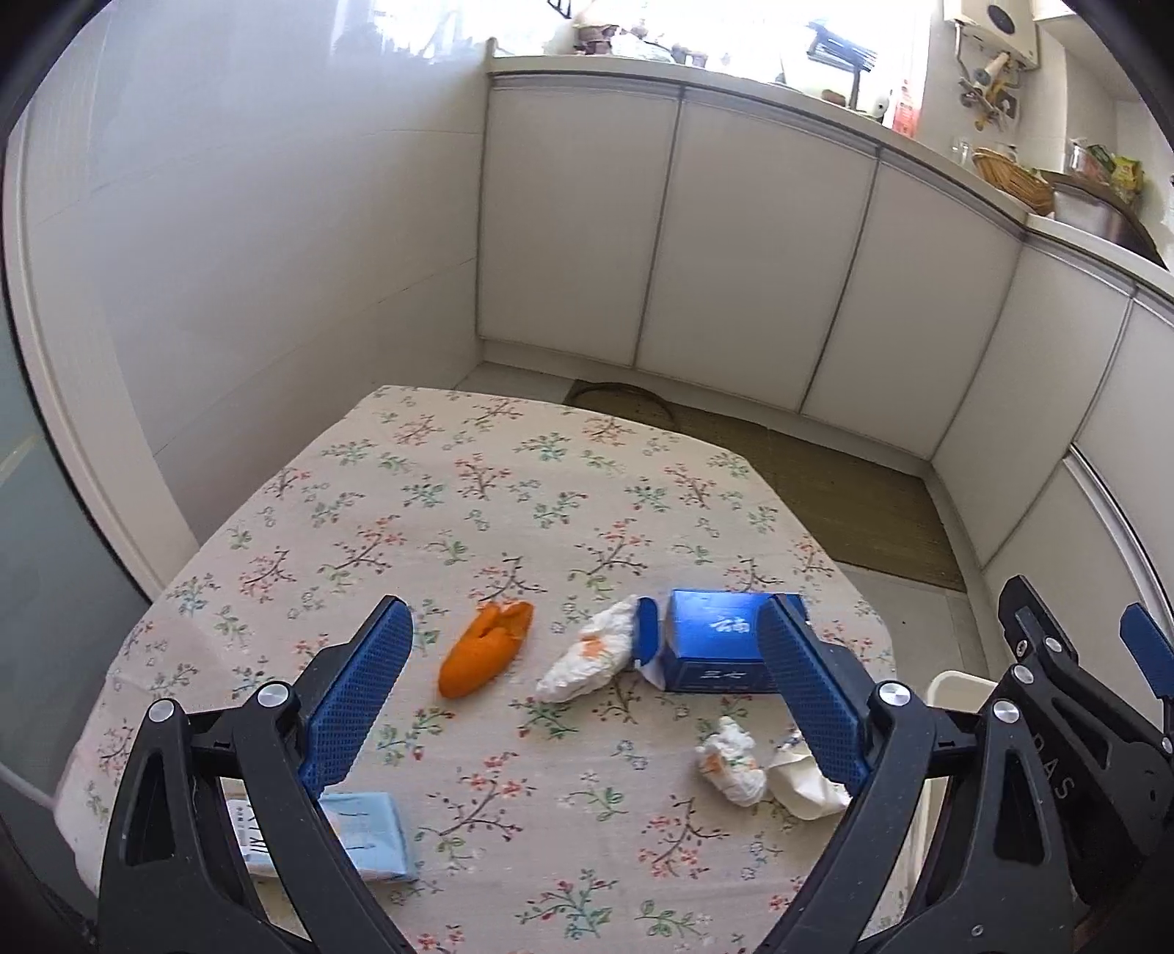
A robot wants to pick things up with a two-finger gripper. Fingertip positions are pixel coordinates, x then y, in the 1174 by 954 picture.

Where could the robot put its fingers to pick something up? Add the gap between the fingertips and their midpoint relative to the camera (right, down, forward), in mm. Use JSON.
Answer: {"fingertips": [[452, 633], [522, 674]], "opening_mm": 56, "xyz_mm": [-65, 113, 276]}

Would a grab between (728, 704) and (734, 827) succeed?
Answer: Yes

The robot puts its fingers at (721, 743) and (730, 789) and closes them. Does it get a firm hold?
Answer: No

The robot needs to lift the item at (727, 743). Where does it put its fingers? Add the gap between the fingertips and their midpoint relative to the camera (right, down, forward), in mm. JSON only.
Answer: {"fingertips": [[714, 715], [737, 818]], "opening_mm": 72, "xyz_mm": [86, 176, 229]}

